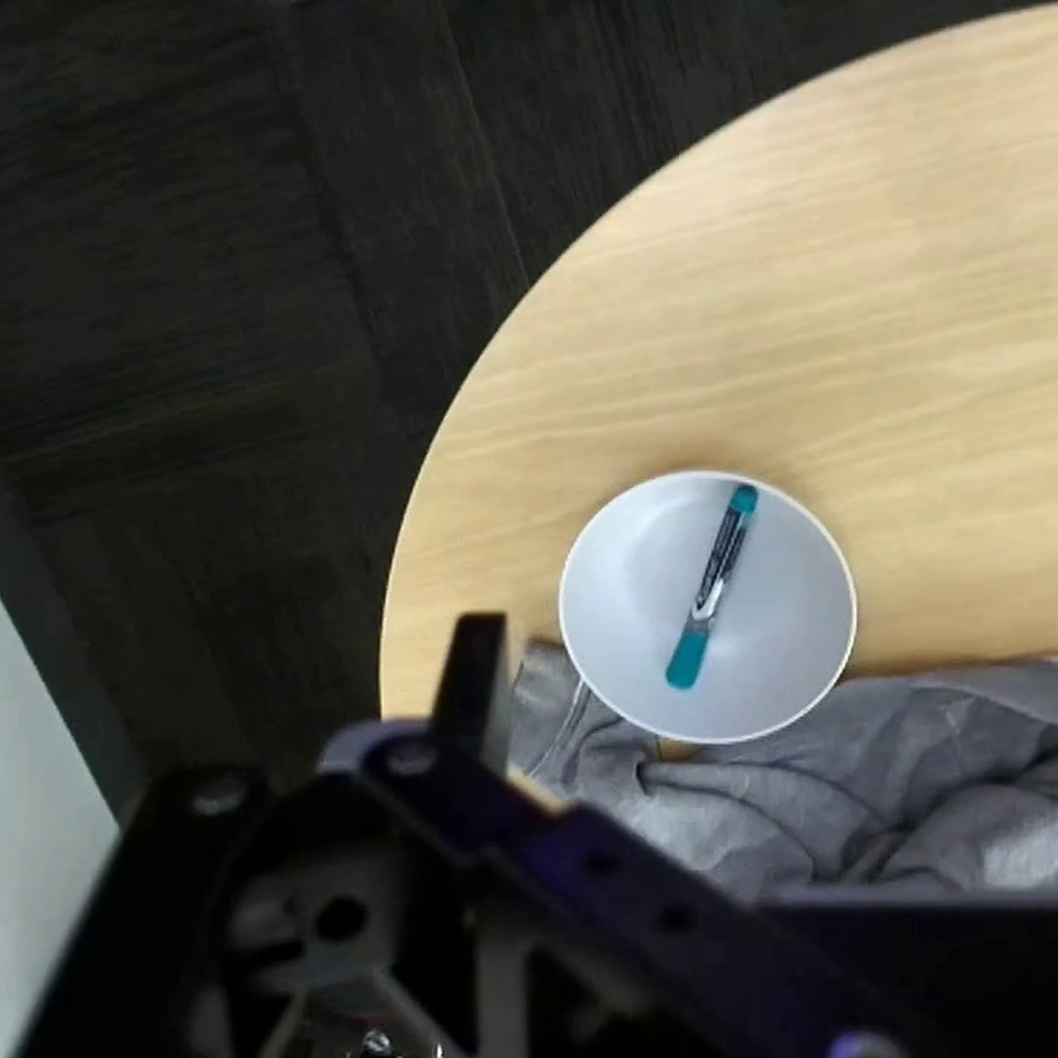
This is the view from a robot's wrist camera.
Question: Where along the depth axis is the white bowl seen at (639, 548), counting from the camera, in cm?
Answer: 67.3 cm

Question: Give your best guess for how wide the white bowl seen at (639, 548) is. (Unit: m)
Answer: 0.173 m

